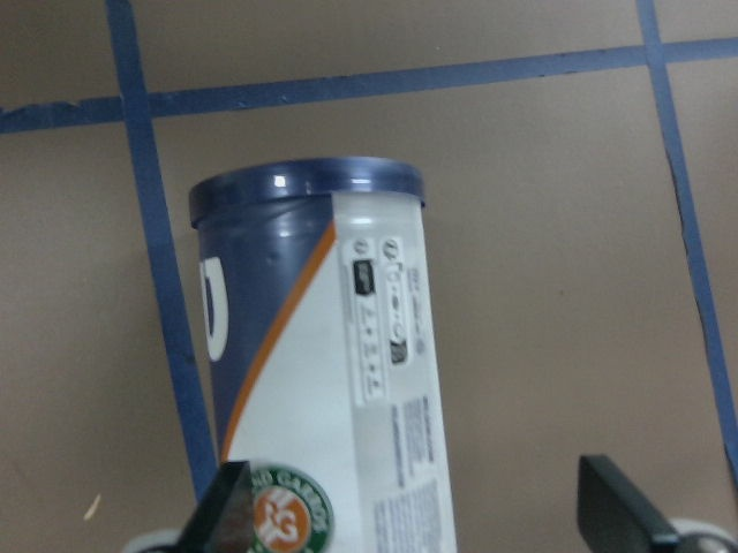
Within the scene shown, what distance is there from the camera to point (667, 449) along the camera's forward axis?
0.833ft

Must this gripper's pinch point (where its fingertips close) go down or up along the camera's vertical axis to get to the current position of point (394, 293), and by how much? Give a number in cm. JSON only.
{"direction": "up", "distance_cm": 5.4}

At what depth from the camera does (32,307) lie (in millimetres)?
198

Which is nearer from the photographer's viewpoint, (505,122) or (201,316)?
(201,316)

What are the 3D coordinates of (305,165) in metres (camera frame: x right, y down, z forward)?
(-0.018, -0.031, 0.145)

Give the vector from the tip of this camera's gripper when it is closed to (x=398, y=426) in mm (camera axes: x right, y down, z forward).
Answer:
(-4, -16, -11)

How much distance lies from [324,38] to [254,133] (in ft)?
0.170

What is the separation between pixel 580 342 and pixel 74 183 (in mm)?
224

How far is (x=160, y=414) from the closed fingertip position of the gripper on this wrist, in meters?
0.104

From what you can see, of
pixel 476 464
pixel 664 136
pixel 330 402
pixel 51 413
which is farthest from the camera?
pixel 664 136

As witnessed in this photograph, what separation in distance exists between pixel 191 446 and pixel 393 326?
108 mm

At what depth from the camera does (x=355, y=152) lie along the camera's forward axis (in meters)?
0.228

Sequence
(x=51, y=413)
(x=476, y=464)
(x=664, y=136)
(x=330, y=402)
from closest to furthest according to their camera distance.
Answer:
1. (x=330, y=402)
2. (x=51, y=413)
3. (x=476, y=464)
4. (x=664, y=136)

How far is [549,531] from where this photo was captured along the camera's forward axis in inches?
9.40

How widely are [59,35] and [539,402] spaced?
24.9 cm

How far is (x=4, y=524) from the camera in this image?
193 millimetres

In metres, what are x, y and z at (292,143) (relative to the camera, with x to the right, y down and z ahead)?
(-0.032, -0.056, 0.223)

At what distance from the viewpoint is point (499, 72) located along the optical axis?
245 millimetres

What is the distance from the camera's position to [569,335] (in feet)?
0.806

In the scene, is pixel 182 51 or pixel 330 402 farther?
pixel 182 51

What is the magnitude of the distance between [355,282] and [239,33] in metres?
0.136

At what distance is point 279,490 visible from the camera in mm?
144

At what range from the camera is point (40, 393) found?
0.648 feet

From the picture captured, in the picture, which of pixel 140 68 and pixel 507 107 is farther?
pixel 507 107

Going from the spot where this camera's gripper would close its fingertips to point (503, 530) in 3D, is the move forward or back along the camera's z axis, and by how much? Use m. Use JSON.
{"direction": "forward", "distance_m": 0.074}

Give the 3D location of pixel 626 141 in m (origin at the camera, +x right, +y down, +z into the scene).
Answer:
(0.124, -0.066, 0.258)

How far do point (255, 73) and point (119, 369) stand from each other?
0.426 ft
